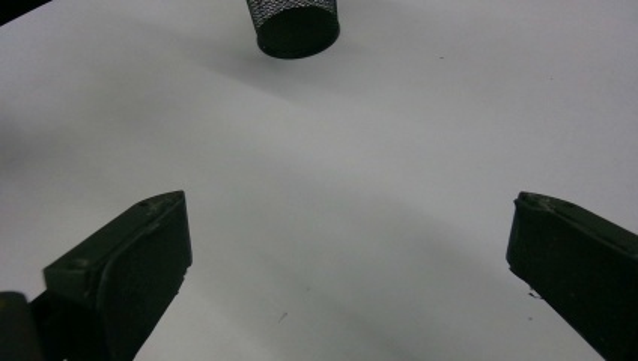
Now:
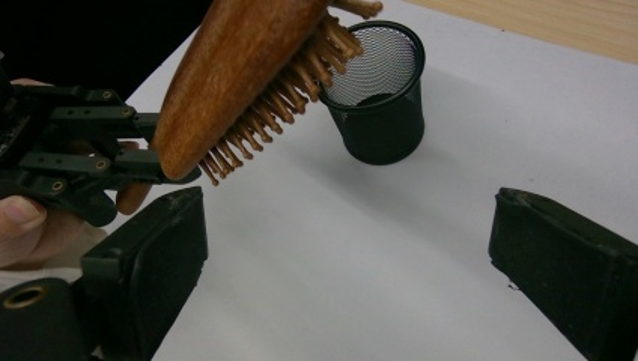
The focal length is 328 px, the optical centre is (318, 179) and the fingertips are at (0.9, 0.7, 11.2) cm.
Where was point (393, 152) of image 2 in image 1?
[307, 46]
